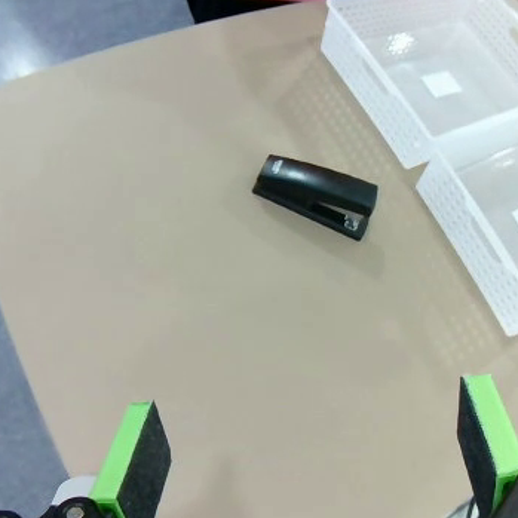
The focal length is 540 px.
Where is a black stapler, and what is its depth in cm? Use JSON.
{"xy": [316, 196], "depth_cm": 50.0}
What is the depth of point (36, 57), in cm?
169.9
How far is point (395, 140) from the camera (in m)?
0.573
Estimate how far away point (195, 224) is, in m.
0.510
